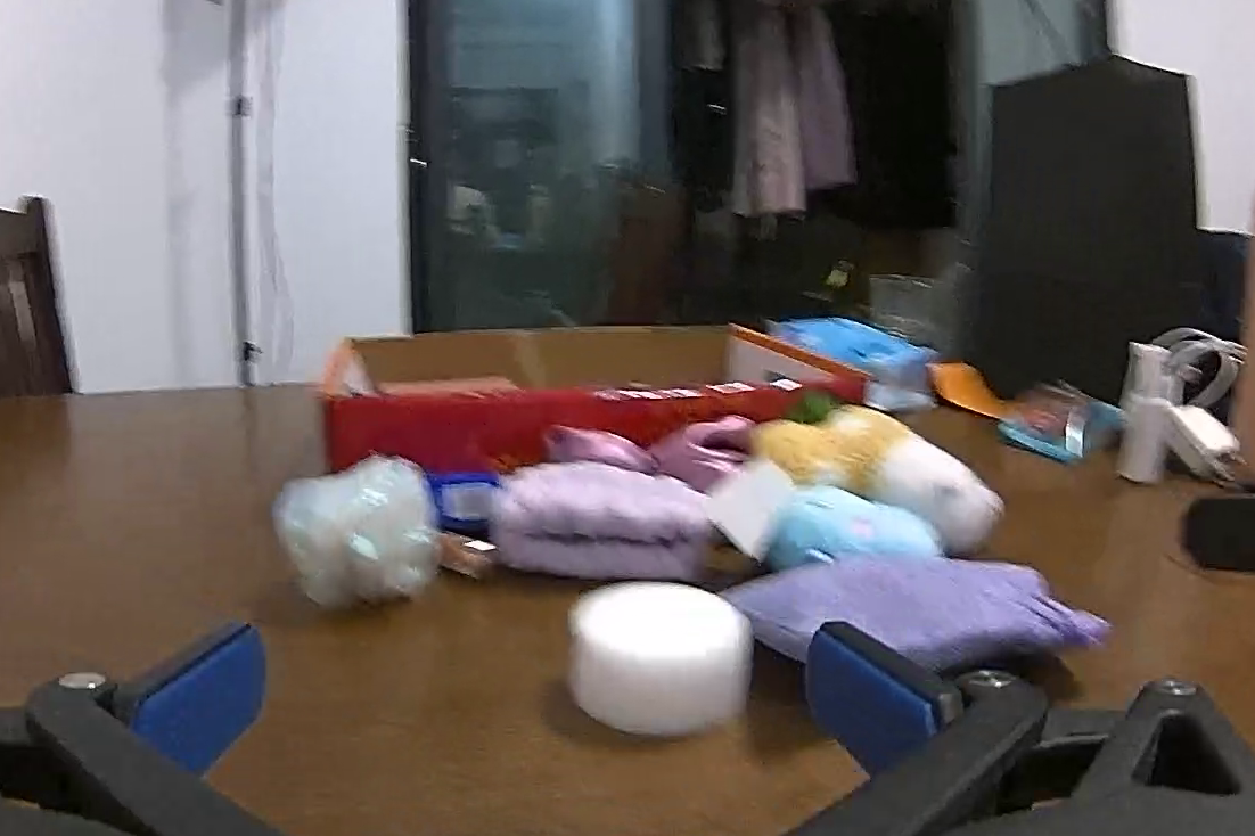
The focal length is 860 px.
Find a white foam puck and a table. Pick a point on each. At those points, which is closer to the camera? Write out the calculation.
White foam puck: at (659, 655), depth ≈ 26.4 cm
Table: at (31, 505), depth ≈ 47.1 cm
Depths: 26.4 < 47.1
Closer: white foam puck
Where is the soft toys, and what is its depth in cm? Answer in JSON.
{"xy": [817, 505], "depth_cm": 36.4}
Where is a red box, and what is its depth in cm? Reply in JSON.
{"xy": [543, 414], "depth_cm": 46.8}
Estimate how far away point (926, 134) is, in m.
3.239
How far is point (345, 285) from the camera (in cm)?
199.7
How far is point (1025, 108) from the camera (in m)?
0.689
